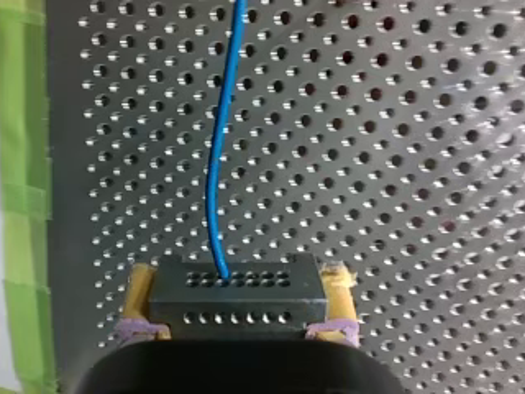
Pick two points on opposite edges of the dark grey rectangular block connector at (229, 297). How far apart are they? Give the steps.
Real size ≈ 3.9 cm
Opposite edges: (149, 298), (323, 296)
Apparent size = √((323 - 149)² + (298 - 296)²) = 174 px
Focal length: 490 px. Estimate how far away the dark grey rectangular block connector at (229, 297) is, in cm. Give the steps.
Distance = focal length × real size / apparent size = 490 × 3.9 / 174 = 11.0 cm
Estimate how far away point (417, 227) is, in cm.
32.6
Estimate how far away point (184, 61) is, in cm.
31.6
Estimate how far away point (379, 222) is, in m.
0.330
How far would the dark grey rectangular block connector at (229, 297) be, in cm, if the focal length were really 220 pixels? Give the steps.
Distance = focal length × real size / apparent size = 220 × 3.9 / 174 = 4.9 cm
